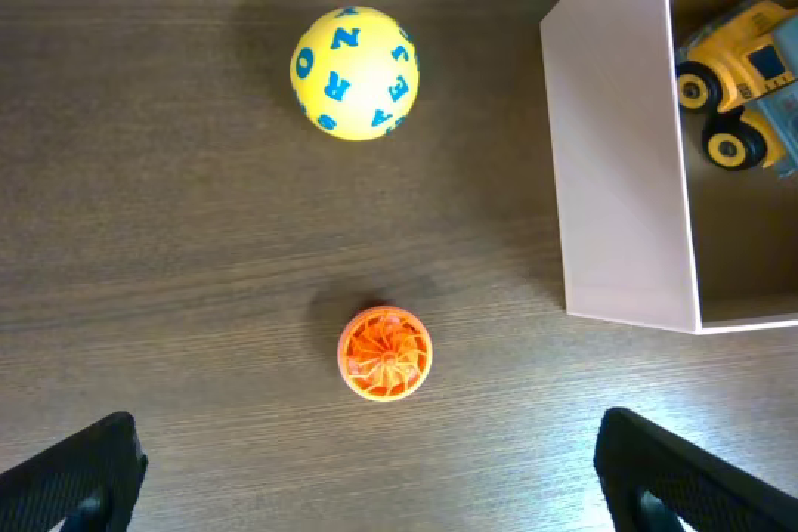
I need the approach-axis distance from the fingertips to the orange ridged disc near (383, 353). ~14.0 cm
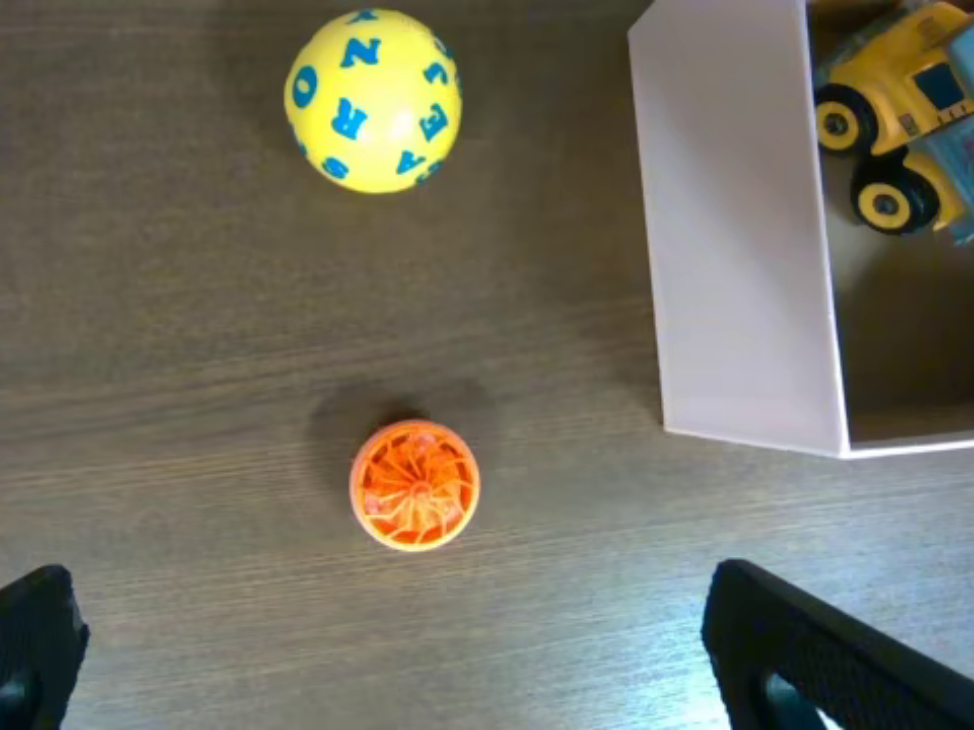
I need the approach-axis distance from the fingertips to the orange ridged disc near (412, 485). ~14.0 cm
